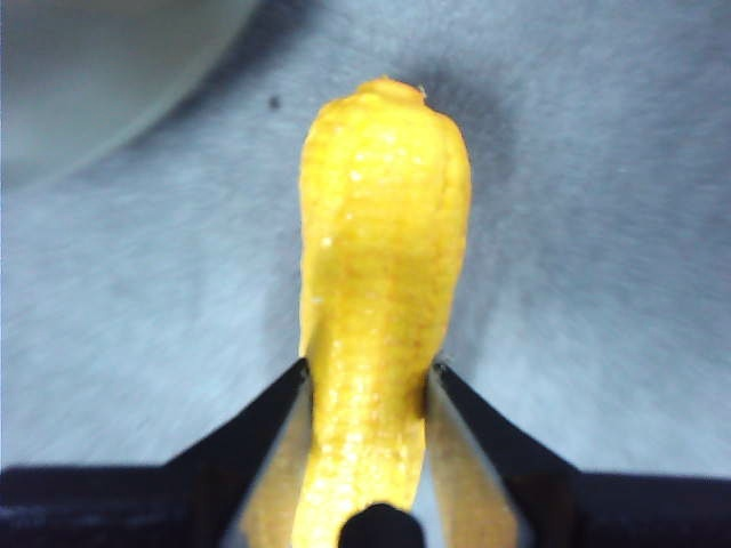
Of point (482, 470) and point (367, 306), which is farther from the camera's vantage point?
point (367, 306)

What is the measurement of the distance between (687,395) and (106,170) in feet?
0.647

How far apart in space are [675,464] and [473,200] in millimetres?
107

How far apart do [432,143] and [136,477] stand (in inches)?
3.33

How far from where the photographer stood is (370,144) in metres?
0.110

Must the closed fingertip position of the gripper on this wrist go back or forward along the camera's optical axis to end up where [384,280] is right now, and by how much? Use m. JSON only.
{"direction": "back", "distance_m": 0.018}

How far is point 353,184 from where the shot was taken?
11.2 centimetres

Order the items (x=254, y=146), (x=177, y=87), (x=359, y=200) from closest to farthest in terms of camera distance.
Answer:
(x=359, y=200)
(x=177, y=87)
(x=254, y=146)

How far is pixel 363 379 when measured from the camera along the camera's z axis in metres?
0.120

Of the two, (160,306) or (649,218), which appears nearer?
(649,218)

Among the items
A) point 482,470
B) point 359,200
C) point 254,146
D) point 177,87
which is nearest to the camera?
point 482,470

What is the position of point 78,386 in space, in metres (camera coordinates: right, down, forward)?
(-0.105, 0.041, 0.183)

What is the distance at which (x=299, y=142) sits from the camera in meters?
0.158

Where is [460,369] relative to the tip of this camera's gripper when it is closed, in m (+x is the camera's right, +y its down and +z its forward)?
(0.028, 0.006, 0.034)

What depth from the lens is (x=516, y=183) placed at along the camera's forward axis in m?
0.154

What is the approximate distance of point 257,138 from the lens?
0.159 m

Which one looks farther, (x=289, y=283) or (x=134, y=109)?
(x=289, y=283)

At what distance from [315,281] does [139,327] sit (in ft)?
0.289

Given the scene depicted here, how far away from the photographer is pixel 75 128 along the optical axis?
0.153 metres

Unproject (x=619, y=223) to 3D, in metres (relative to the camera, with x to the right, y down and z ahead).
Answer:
(0.073, -0.015, 0.154)

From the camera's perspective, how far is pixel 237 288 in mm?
170

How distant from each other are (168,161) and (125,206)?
21 mm

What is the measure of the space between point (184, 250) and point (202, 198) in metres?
0.019

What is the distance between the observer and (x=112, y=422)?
18.4cm

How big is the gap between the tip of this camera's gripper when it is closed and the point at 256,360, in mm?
57

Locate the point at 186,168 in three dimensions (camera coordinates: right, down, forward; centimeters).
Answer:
(-6.0, -3.3, 16.4)

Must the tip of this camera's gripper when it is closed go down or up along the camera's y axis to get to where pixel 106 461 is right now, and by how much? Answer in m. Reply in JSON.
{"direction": "down", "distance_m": 0.043}
